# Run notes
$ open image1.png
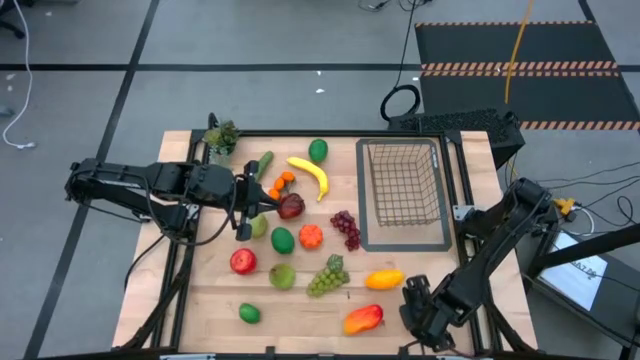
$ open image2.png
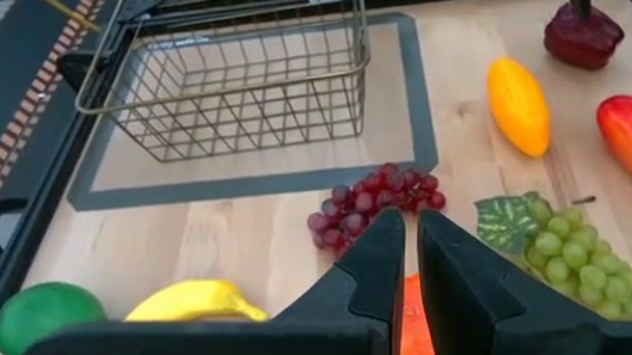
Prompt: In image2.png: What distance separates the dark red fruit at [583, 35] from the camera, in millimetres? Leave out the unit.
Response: 478

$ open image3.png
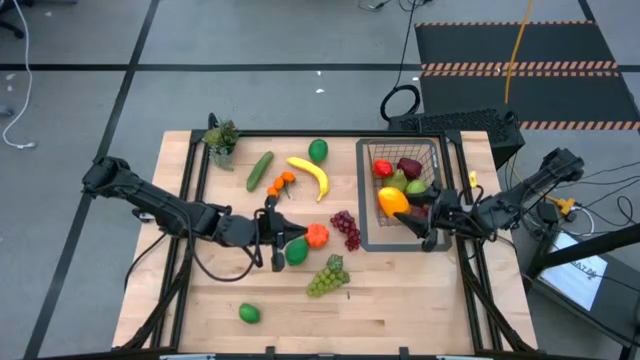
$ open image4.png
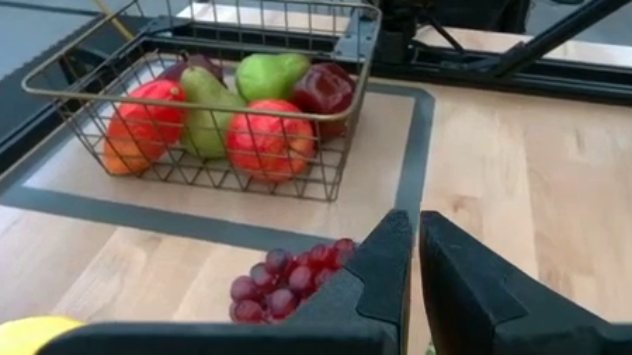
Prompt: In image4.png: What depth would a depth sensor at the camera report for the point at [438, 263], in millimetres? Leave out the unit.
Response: 83

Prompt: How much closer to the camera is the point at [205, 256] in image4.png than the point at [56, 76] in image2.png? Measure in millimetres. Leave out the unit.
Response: 1760

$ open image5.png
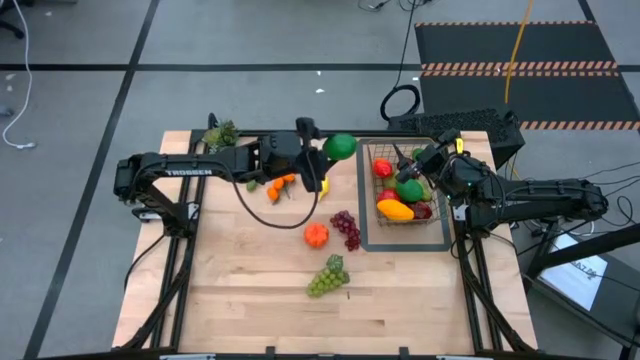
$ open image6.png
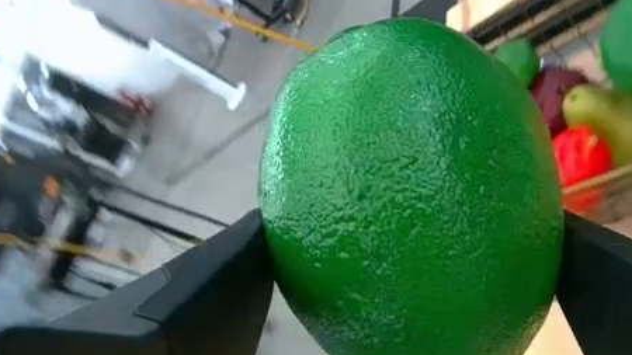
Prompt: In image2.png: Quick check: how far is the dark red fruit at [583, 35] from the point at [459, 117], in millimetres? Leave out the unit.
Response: 170

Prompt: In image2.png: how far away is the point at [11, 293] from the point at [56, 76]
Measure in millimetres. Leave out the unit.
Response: 1988

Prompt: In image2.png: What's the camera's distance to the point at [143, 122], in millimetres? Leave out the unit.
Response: 589

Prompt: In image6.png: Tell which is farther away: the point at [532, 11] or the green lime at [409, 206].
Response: point at [532, 11]

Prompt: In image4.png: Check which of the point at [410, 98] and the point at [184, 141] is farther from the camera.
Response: point at [410, 98]

